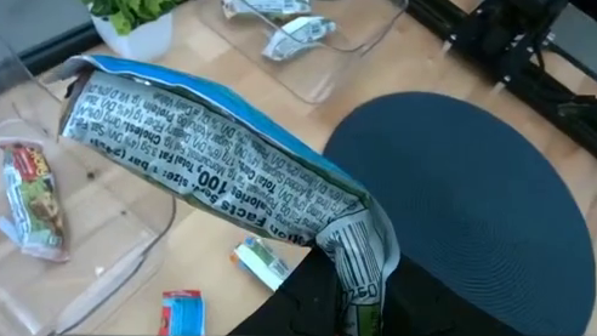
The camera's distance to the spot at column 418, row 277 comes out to 0.078 metres.
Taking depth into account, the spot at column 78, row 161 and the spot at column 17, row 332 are 0.171 metres apart.
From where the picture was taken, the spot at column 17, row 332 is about 0.323 metres away.
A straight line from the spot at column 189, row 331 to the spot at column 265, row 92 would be 0.310 metres long.
